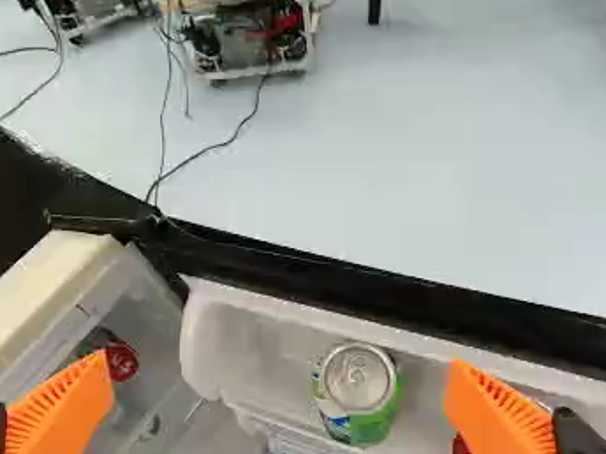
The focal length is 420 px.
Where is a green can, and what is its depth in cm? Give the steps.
Pixel: (354, 377)
Opposite edges: (314, 394), (399, 394)
Span in pixels = 399 − 314 = 85 px
Actual span ≈ 5.7 cm
Depth = focal length × actual span / span in pixels = 420 × 5.7 / 85 = 28.2 cm
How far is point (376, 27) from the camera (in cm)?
176.5
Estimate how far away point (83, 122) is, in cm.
176.5
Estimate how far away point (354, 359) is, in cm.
29.9
